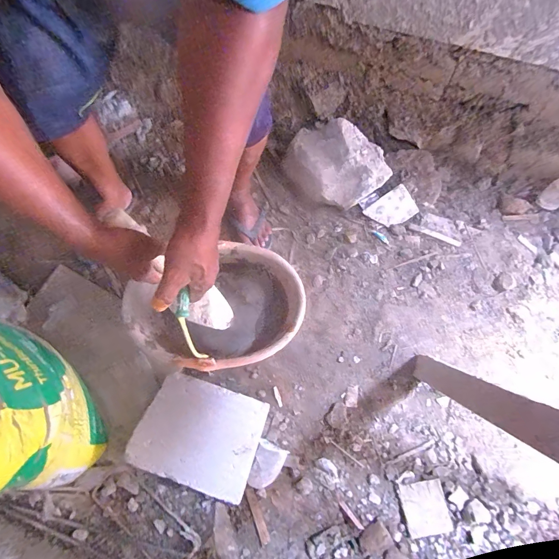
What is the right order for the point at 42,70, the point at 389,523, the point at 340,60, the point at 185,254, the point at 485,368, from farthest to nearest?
the point at 340,60 > the point at 485,368 > the point at 389,523 > the point at 42,70 > the point at 185,254

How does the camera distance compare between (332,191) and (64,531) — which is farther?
(332,191)

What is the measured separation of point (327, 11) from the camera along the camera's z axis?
0.883 m

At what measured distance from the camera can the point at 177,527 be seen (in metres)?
0.747

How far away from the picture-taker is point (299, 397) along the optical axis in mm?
860

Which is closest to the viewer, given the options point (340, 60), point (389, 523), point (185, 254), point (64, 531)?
point (185, 254)

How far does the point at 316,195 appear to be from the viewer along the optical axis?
108.6 centimetres

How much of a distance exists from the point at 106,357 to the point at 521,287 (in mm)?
1164

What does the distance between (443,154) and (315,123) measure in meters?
0.407

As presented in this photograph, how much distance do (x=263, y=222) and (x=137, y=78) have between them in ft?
2.243

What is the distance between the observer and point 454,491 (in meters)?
0.806

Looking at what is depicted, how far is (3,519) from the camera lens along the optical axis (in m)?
0.678

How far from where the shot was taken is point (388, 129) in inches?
41.72

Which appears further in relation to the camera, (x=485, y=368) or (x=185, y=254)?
(x=485, y=368)

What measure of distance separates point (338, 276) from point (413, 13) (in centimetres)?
67.7

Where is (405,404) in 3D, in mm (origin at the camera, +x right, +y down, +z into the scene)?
(320, 318, 862)

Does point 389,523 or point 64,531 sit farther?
point 389,523

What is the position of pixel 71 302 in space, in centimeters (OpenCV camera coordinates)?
(-56.1, 6.3, 91.0)

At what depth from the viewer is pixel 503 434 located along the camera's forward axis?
83.0cm

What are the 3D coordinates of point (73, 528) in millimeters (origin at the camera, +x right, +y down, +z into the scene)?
(-435, 524, 707)

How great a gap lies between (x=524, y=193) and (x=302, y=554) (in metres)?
1.178

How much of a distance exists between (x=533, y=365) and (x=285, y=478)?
708 millimetres

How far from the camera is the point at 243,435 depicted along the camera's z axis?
728 millimetres
